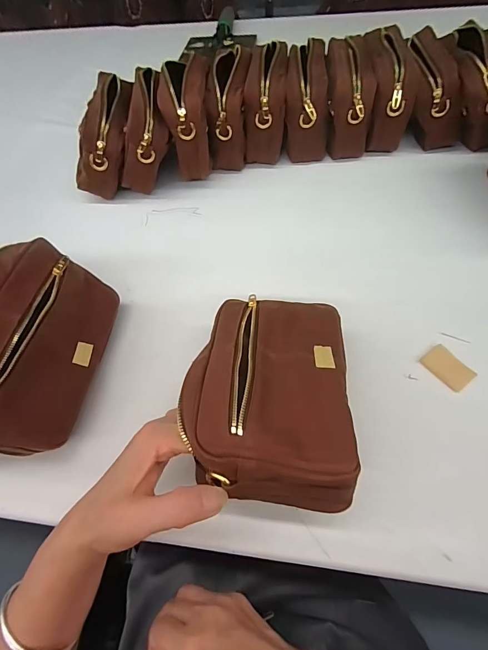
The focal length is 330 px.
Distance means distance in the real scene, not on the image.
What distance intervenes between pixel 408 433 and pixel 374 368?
0.234 feet

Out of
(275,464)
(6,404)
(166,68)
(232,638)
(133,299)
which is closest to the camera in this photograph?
(275,464)

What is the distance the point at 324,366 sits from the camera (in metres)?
0.26

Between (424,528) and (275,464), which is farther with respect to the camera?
(424,528)

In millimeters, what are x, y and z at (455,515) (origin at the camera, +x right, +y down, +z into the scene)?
(179, 162, 284)

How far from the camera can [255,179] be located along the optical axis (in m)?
0.55

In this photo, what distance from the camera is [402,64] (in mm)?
471

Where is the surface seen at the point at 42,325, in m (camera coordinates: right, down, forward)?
(-0.184, 0.000, 0.306)

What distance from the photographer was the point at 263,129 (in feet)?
1.68

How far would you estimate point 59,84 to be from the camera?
1130mm

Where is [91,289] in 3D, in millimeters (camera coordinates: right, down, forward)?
(-167, -39, 368)

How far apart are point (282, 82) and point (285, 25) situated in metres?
0.63

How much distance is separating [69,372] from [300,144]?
0.49m

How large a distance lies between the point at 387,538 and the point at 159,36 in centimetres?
135.3

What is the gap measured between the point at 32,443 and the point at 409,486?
1.099 ft

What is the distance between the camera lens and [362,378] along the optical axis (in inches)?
14.06

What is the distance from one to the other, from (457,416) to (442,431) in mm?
22

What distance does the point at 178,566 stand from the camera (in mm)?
419

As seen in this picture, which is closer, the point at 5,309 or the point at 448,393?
the point at 5,309

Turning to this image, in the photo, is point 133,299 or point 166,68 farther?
point 166,68

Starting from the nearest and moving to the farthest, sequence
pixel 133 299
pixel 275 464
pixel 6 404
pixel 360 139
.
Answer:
pixel 275 464
pixel 6 404
pixel 133 299
pixel 360 139

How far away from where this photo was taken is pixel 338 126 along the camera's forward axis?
1.693 feet

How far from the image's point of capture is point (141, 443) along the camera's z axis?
0.23 m
